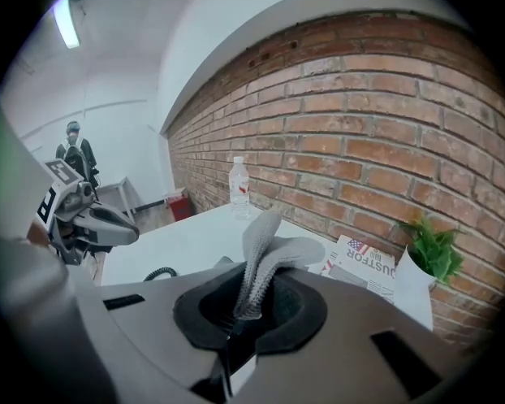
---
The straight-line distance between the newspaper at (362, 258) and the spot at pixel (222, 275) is 329 mm.
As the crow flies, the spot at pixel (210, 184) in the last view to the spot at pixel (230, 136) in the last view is 416 mm.
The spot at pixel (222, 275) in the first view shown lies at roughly 74 mm from the camera.
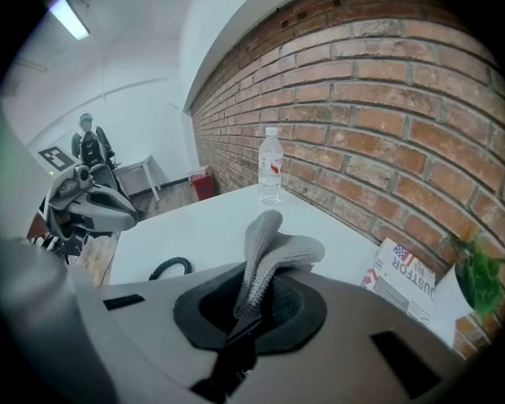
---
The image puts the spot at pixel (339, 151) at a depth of 260 mm.
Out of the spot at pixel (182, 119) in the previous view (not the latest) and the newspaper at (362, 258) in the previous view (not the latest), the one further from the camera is the spot at pixel (182, 119) in the previous view (not the latest).
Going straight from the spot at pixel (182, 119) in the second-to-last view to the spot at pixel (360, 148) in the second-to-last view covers 1493 mm.
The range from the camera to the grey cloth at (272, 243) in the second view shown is 105 mm.
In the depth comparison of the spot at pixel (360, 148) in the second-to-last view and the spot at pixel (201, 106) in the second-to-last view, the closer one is the spot at pixel (360, 148) in the second-to-last view.
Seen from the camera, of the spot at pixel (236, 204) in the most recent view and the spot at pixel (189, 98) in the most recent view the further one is the spot at pixel (189, 98) in the most recent view.
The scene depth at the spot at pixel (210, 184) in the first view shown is 870 mm.
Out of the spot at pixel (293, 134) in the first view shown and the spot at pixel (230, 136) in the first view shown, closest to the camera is the spot at pixel (293, 134) in the first view shown.
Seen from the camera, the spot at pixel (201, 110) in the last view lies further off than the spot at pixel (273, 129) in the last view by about 882 mm.
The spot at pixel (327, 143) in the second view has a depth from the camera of 278 mm.
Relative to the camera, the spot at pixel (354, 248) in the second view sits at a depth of 231 mm.
